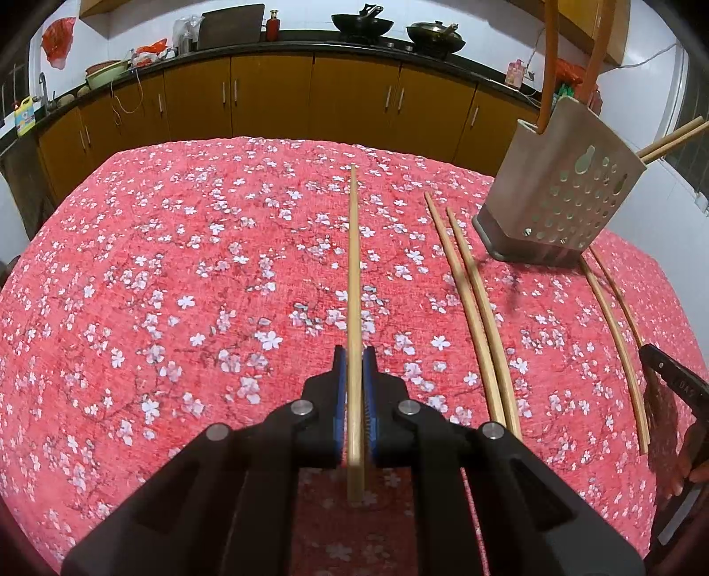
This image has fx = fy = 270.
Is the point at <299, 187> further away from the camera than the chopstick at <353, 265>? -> yes
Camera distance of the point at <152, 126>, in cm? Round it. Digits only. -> 94
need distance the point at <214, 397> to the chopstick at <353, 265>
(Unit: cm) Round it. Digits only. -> 11
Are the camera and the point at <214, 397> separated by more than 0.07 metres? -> yes
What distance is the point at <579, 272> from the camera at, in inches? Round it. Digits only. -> 9
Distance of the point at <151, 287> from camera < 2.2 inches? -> no
